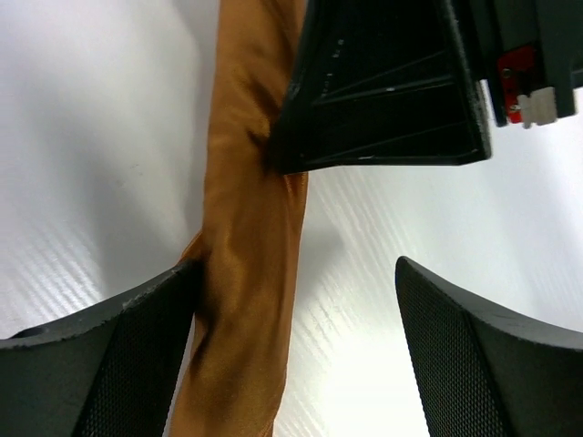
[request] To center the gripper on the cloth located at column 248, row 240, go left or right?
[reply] Left
